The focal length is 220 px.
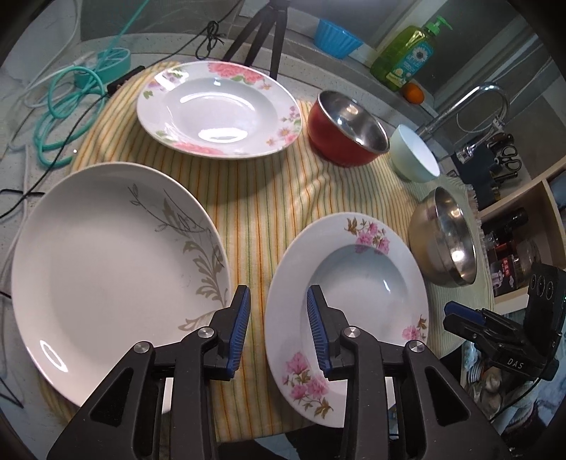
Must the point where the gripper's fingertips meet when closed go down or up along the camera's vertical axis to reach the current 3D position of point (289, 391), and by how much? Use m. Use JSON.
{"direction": "down", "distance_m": 0.072}

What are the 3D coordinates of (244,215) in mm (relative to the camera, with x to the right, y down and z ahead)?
(-30, -17, 185)

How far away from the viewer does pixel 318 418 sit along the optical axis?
0.118 m

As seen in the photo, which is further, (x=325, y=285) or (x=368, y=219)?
(x=368, y=219)

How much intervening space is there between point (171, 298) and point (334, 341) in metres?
0.115

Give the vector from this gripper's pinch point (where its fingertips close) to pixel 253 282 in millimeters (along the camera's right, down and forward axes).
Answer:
(-20, 2, 37)

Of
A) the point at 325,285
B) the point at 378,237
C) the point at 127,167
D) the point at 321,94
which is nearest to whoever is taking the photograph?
the point at 127,167

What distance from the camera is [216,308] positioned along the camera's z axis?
13.3cm

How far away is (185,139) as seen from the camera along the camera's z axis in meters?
0.170

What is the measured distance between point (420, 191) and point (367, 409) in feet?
1.359

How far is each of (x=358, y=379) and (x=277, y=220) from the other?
155mm

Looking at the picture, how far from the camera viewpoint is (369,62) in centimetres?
42.1

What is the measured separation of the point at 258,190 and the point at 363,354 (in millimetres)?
164

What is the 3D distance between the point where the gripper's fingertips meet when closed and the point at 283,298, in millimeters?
17

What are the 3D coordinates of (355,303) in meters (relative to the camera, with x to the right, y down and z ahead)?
(0.071, 0.063, 0.186)

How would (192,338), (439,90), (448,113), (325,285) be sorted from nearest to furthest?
(192,338) < (325,285) < (448,113) < (439,90)

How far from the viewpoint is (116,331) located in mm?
111

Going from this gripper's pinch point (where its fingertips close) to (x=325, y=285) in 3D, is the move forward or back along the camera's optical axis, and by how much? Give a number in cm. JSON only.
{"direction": "forward", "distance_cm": 4.4}

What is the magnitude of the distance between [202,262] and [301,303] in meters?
0.076

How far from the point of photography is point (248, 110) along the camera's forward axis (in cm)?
22.7

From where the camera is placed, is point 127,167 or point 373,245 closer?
point 127,167

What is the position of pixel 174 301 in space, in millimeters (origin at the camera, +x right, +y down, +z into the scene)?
(-74, 47, 136)

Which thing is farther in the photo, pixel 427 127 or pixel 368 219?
pixel 427 127

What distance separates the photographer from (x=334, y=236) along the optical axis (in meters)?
0.177

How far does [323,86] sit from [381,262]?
420 mm

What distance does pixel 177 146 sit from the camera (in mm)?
146

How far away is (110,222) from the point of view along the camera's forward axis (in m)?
0.134
